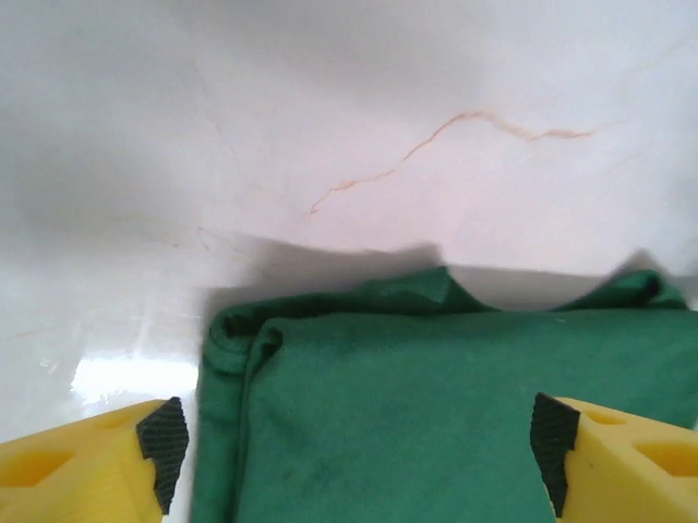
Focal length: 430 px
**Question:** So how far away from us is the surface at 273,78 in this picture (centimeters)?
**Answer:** 12.0 cm or so.

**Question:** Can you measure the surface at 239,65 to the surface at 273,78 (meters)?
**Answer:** It's about 0.010 m.

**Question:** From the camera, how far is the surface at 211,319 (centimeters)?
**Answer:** I'd estimate 13.7 cm.

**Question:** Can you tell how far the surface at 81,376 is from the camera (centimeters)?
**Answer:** It's 12.6 cm away.

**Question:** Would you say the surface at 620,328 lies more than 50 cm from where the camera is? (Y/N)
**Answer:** N

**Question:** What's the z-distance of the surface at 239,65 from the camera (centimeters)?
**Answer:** 11.5 cm.

